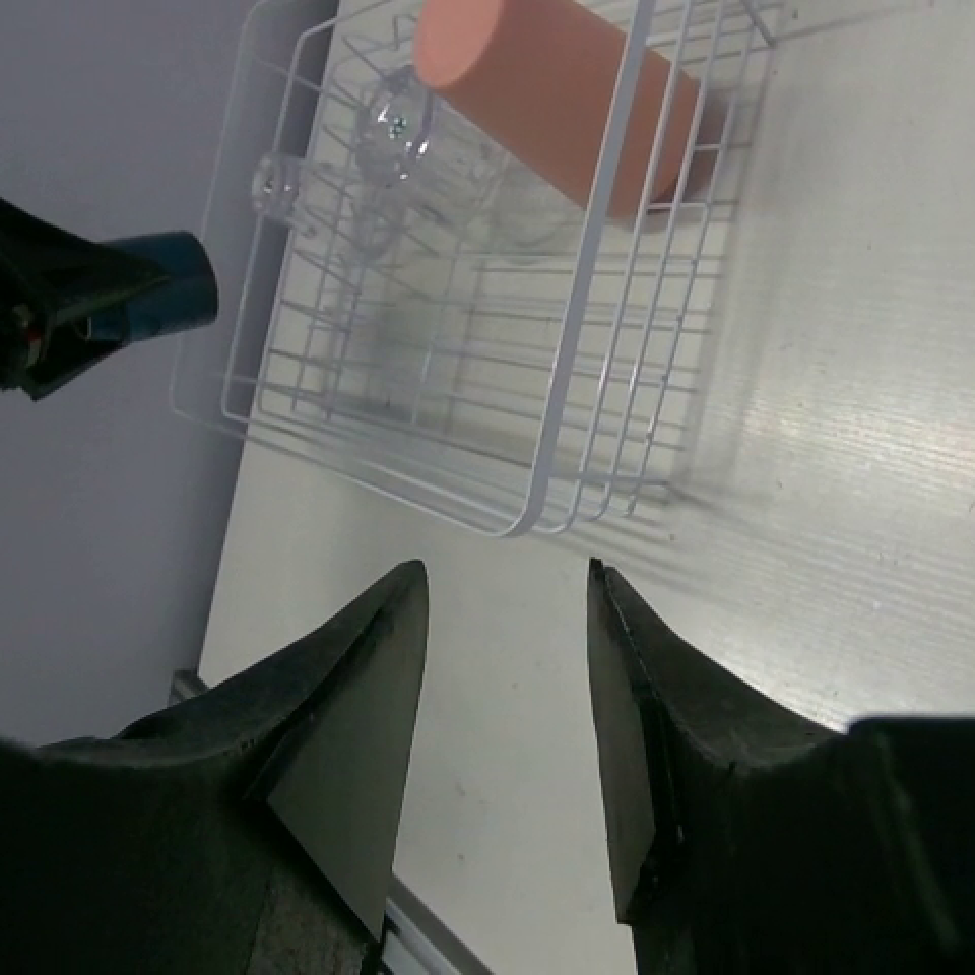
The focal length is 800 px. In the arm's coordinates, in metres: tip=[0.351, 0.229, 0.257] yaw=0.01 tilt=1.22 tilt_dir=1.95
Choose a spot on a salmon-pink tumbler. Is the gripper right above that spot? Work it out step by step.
Salmon-pink tumbler: at (527, 70)
Where the gripper would land: (952, 612)
Gap right in the picture ≈ -0.103 m
Gap up in the picture ≈ 0.229 m
Picture right, in the arm's axes = (cos(yaw), sin(yaw)) = (cos(0.01), sin(0.01)) = (1.000, 0.010)
Picture up, in the arm's axes = (-sin(yaw), cos(yaw)) = (-0.010, 1.000)
Move = gap right × picture right + gap up × picture up = -0.103 × (1.000, 0.010) + 0.229 × (-0.010, 1.000) = (-0.105, 0.228) m
Goal = tip + move = (0.351, 0.229) + (-0.105, 0.228) = (0.246, 0.457) m
Length of the move = √((-0.105)² + 0.228²) = 0.251 m
Lined up (within 0.02 m)? 0.251 ≥ 0.02, so no
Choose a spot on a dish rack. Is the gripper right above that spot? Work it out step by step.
Dish rack: at (504, 386)
Where the gripper would land: (952, 612)
Gap right in the picture ≈ -0.255 m
Gap up in the picture ≈ 0.151 m
Picture right, in the arm's axes = (cos(yaw), sin(yaw)) = (cos(0.01), sin(0.01)) = (1.000, 0.010)
Picture up, in the arm's axes = (-sin(yaw), cos(yaw)) = (-0.010, 1.000)
Move = gap right × picture right + gap up × picture up = -0.255 × (1.000, 0.010) + 0.151 × (-0.010, 1.000) = (-0.257, 0.148) m
Goal = tip + move = (0.351, 0.229) + (-0.257, 0.148) = (0.094, 0.377) m
Length of the move = √((-0.257)² + 0.148²) = 0.297 m
Lined up (within 0.02 m)? 0.297 ≥ 0.02, so no
